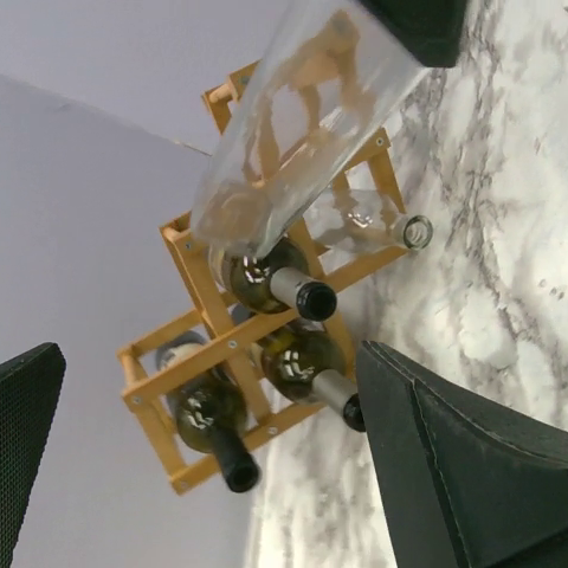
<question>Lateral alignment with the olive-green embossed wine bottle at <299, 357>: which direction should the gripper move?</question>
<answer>Right.</answer>
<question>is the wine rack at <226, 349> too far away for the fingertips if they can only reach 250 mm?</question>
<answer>Yes.</answer>
